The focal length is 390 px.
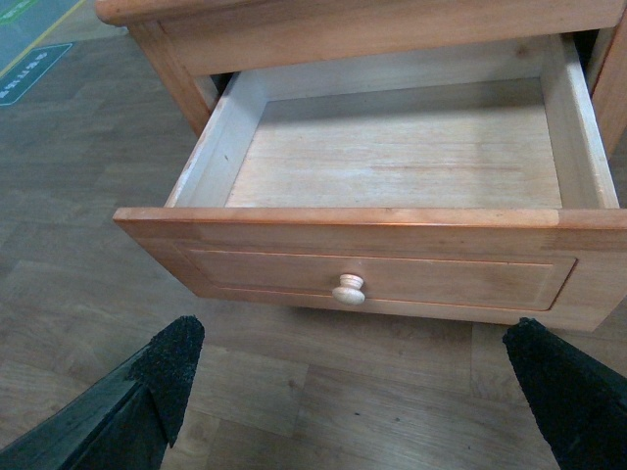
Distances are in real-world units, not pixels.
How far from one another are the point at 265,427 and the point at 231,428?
5.7 centimetres

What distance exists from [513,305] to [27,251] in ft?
3.672

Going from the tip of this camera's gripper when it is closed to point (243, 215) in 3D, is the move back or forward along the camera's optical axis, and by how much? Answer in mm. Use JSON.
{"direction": "forward", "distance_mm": 179}

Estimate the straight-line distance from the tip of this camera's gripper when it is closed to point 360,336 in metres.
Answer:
0.551

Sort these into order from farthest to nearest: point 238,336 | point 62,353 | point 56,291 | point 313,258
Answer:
1. point 56,291
2. point 62,353
3. point 238,336
4. point 313,258

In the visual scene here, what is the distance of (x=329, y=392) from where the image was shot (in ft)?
1.944

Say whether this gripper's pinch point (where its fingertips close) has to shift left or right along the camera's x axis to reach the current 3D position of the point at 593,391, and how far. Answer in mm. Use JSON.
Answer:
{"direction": "right", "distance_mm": 45}

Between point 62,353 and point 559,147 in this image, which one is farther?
point 62,353

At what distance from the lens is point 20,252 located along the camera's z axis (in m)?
0.993

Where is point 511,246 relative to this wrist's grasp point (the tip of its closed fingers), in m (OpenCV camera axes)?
(0.113, -0.019, 0.136)

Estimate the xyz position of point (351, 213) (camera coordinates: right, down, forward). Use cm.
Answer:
(2.4, -1.7, 25.5)

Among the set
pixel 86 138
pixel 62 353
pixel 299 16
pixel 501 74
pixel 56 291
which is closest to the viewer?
pixel 299 16

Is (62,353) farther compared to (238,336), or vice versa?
(62,353)

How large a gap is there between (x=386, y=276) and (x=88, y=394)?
0.251 m

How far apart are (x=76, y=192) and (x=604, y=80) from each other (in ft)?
3.871

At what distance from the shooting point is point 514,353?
10.0 cm

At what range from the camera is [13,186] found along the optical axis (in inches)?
46.56

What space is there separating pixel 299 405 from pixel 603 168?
1.631ft

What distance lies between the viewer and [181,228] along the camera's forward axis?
0.305m

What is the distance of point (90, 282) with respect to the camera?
869 millimetres

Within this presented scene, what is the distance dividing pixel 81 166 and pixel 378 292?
1141mm

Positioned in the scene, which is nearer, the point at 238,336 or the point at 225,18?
the point at 225,18

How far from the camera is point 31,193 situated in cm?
113.6

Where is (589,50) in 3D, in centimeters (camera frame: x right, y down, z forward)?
(23.8, -16.4, 33.3)

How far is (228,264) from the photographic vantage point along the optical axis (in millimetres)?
343

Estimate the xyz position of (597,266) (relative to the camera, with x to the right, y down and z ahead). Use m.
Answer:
(0.173, 0.016, 0.237)

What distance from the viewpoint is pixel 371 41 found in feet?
1.128
